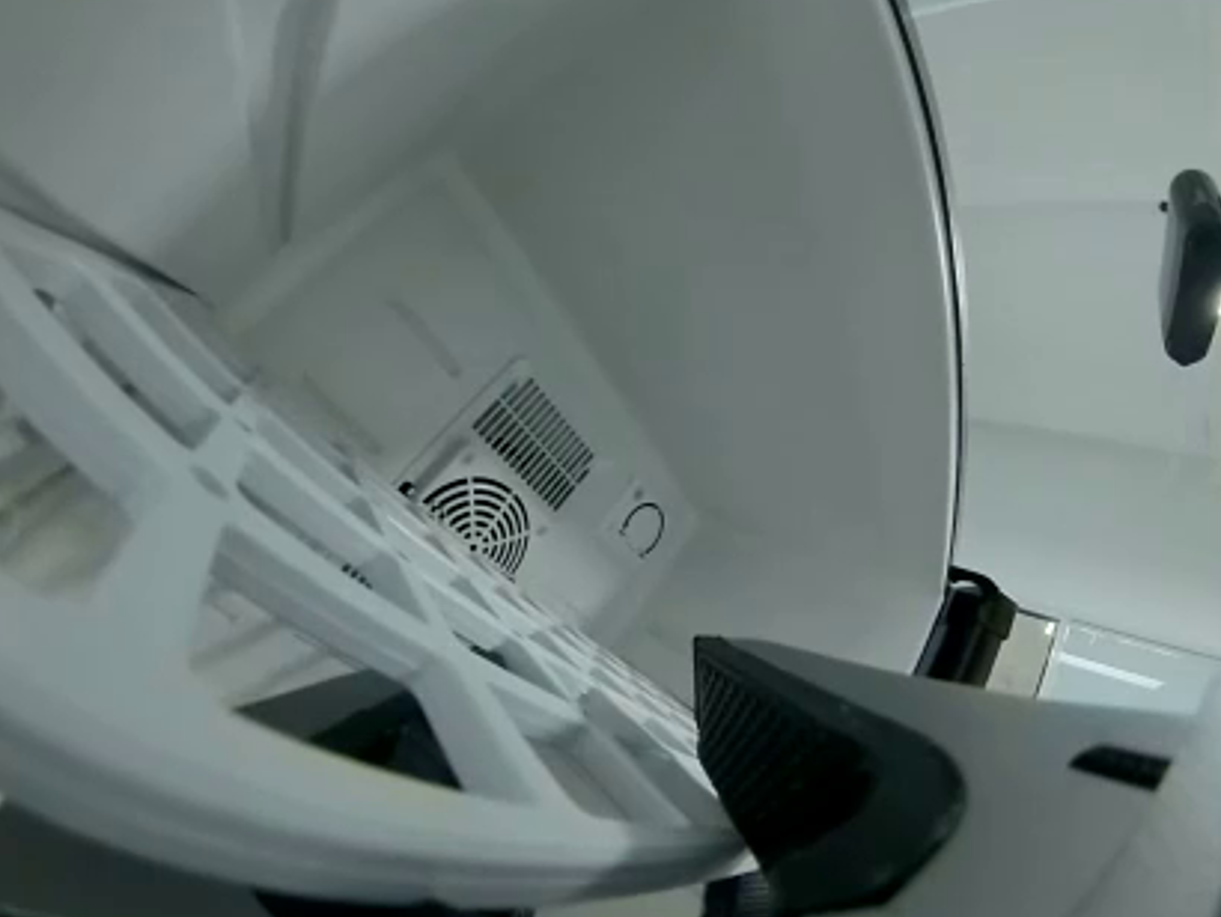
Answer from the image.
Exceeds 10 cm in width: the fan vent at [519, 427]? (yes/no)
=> no
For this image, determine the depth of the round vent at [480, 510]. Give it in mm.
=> roughly 251 mm
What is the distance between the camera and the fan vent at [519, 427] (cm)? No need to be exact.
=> roughly 26 cm
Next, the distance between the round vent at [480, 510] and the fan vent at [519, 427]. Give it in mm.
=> roughly 54 mm
